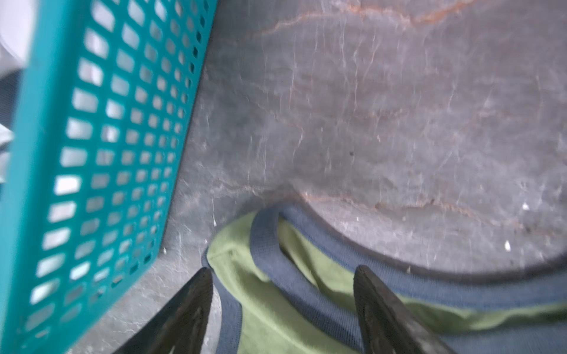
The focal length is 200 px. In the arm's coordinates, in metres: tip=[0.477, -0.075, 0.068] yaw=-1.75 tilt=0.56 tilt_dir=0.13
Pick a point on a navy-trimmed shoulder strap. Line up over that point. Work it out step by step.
Navy-trimmed shoulder strap: at (269, 245)
Going straight down, the gripper lands at: (295, 250)
Gap right in the image ≈ -0.015 m
Gap up in the image ≈ 0.006 m
Image right, in the arm's axes = (cos(yaw), sin(yaw)) = (cos(-1.75), sin(-1.75)) = (-0.178, -0.984)
Image up, in the arm's axes = (-sin(yaw), cos(yaw)) = (0.984, -0.178)
Move = gap right × image right + gap up × image up = -0.015 × (-0.178, -0.984) + 0.006 × (0.984, -0.178) = (0.009, 0.014) m
Goal = tip + move = (0.477, -0.075) + (0.009, 0.014) = (0.486, -0.061) m
Distance to move = √(0.009² + 0.014²) = 0.017 m
Lined up to begin with (within 0.02 m)? 0.017 < 0.02, so yes
